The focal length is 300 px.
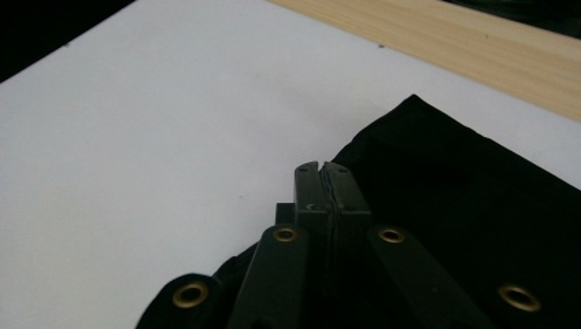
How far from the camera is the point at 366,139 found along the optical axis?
146 mm

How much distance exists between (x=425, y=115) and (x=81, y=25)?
28.8 cm

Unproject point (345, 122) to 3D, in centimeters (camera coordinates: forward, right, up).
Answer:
(15.9, 3.0, 2.2)

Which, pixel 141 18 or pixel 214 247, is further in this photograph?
pixel 141 18

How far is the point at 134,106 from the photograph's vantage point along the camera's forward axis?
18.7cm

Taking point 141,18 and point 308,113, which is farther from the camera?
point 141,18

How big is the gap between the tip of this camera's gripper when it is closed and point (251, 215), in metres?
0.040

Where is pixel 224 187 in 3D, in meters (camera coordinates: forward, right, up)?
(0.148, -0.033, -0.011)

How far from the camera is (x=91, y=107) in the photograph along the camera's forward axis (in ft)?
0.627

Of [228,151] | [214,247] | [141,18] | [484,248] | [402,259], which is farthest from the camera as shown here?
[141,18]

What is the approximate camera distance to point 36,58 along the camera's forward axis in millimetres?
238

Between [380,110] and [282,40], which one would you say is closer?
[380,110]

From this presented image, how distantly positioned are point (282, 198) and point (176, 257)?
54mm

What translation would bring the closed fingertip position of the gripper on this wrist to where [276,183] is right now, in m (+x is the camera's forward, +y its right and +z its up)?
(0.033, -0.016, -0.003)

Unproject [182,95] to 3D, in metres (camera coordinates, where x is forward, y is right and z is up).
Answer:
(0.186, -0.067, 0.043)

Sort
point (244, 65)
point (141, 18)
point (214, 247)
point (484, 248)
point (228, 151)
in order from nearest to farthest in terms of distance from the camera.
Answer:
point (484, 248) < point (214, 247) < point (228, 151) < point (244, 65) < point (141, 18)

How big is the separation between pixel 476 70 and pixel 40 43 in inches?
13.45

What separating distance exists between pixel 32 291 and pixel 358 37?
221mm

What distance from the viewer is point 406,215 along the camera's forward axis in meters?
0.125

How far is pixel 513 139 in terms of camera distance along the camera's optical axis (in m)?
0.138

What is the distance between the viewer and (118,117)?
7.22 inches

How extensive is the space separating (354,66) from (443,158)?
78 mm

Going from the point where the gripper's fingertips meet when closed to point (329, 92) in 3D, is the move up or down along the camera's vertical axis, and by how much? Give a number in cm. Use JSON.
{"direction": "up", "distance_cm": 4.8}

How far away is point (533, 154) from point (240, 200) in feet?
0.432

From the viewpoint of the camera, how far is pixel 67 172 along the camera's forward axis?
6.51 inches

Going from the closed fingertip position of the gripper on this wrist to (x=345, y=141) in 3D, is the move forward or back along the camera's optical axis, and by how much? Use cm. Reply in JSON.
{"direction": "forward", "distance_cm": 3.7}

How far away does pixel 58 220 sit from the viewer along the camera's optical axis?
0.150 m
